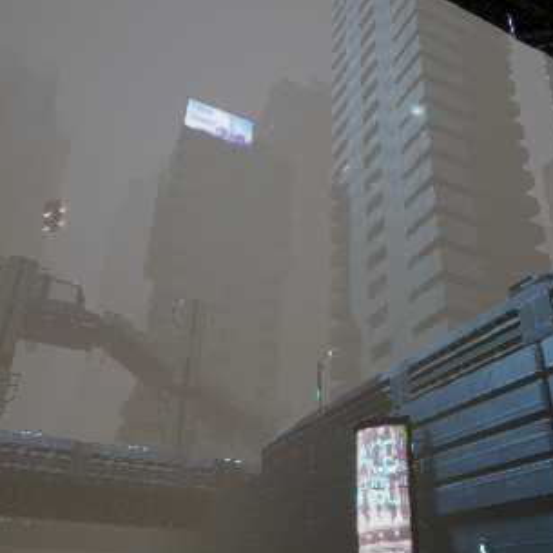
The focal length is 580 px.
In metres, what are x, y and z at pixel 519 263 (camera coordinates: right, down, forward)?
(20.29, -1.01, 47.55)

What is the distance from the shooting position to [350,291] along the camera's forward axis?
54965 millimetres

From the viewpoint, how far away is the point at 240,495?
29.3 m

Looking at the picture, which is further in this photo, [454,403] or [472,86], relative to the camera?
[472,86]

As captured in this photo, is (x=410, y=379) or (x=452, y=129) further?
(x=452, y=129)

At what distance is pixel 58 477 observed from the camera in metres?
31.0

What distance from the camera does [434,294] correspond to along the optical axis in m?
42.4

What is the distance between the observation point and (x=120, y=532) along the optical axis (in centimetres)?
4869

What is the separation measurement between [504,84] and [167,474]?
162 ft

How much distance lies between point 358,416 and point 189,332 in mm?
30159

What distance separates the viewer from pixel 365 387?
71.8 ft

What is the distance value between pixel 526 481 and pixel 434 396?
14.0ft

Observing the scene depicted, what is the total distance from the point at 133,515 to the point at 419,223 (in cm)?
3086

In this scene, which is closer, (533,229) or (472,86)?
(533,229)

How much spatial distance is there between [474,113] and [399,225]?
541 inches

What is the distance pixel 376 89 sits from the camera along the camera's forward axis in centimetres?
6141

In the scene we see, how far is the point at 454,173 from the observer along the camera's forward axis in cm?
4830

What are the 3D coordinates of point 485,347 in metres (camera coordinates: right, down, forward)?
(5.89, 2.00, 15.97)

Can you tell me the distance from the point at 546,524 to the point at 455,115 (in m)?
46.9

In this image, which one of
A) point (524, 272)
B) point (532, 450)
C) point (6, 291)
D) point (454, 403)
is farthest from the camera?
point (524, 272)

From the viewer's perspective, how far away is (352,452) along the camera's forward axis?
807 inches

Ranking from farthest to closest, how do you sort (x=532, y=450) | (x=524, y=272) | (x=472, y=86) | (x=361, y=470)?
1. (x=472, y=86)
2. (x=524, y=272)
3. (x=361, y=470)
4. (x=532, y=450)

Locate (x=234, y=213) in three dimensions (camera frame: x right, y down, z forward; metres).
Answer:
(-5.35, -8.23, 77.67)
